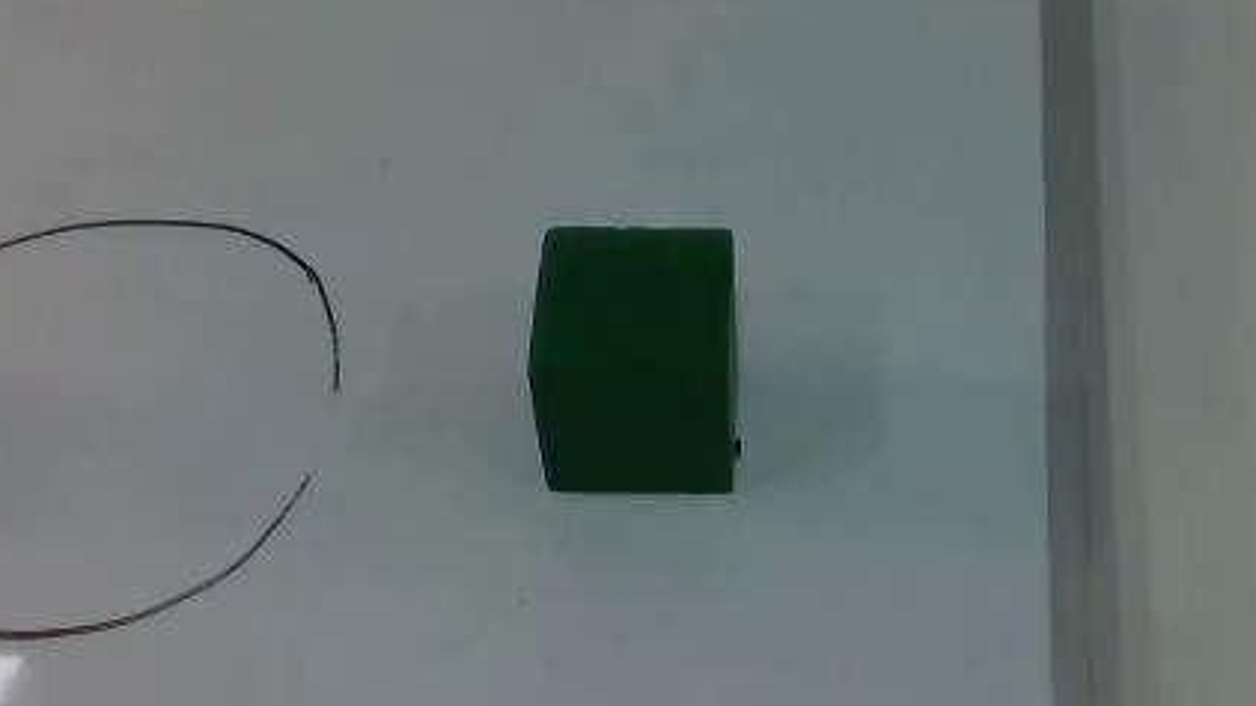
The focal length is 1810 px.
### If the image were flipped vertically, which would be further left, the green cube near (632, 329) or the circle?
the circle

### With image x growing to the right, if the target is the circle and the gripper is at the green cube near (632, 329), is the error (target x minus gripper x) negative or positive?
negative

